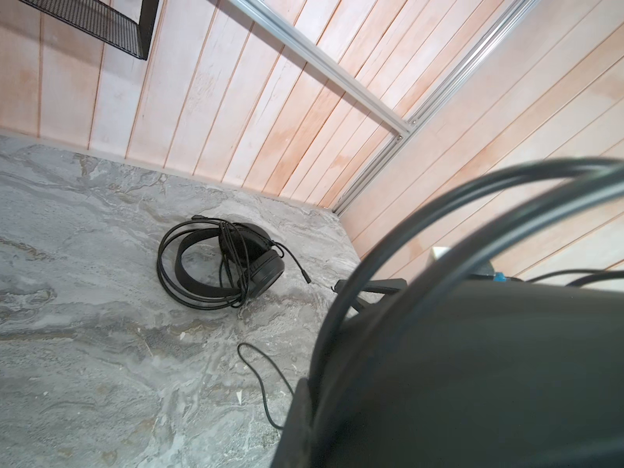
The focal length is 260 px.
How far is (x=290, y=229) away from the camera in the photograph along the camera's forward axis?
78.6cm

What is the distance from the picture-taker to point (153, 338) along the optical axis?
1.325 ft

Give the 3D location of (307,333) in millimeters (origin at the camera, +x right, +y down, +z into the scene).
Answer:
(-10, 211, 588)

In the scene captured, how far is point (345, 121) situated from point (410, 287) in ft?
2.618

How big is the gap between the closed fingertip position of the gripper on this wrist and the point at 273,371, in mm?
442

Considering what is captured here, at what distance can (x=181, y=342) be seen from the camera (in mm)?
424

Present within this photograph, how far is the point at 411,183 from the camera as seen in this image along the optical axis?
881mm

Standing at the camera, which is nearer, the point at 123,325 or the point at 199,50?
the point at 123,325

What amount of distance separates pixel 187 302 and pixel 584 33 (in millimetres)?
1018

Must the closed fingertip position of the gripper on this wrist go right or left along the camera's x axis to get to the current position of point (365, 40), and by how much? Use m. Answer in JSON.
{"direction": "right", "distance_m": 0.128}

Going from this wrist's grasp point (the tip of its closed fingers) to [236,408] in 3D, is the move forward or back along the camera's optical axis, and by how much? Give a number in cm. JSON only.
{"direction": "forward", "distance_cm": 32.0}

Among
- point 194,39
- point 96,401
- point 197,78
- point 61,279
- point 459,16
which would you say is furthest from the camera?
point 459,16

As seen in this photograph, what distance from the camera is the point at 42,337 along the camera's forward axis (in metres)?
0.333

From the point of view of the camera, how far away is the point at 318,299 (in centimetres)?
67.7

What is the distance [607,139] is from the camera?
1.877ft

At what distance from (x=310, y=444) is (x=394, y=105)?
34.88 inches

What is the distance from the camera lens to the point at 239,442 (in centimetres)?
38.8

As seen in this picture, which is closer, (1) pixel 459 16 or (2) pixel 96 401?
(2) pixel 96 401

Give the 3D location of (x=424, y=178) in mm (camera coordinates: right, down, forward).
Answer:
(367, -167, 849)

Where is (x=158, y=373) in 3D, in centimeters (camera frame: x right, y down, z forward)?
(-22.2, 19.0, 38.0)

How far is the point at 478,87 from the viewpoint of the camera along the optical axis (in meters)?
0.756

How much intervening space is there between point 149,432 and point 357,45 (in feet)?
2.591

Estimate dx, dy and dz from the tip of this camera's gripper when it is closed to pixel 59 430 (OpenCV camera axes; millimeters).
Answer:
(-286, 154, 202)

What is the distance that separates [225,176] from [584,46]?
3.022 ft

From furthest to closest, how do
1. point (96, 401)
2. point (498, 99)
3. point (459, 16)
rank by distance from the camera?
1. point (498, 99)
2. point (459, 16)
3. point (96, 401)

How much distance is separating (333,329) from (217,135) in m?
0.669

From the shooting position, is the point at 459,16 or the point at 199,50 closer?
the point at 199,50
